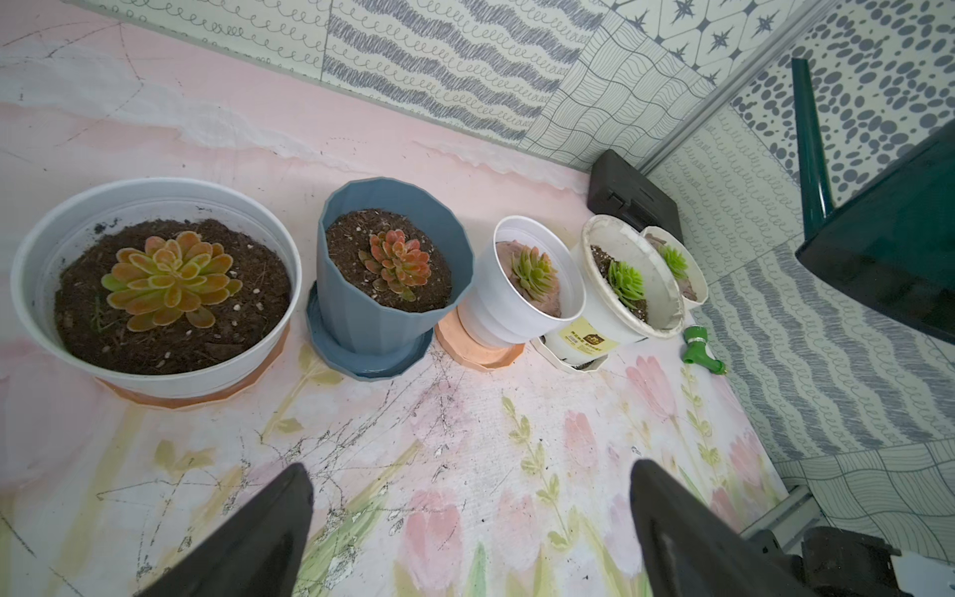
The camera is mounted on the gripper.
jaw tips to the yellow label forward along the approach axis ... 29.7 centimetres.
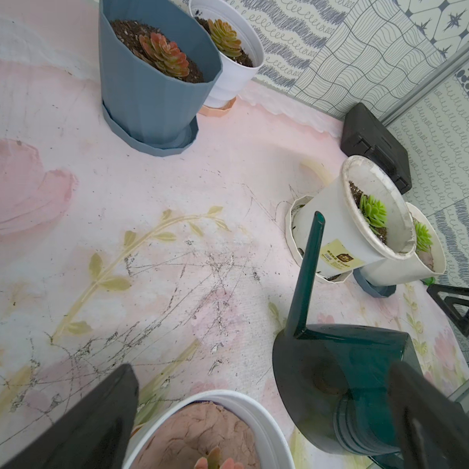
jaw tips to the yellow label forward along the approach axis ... 28.9 centimetres.
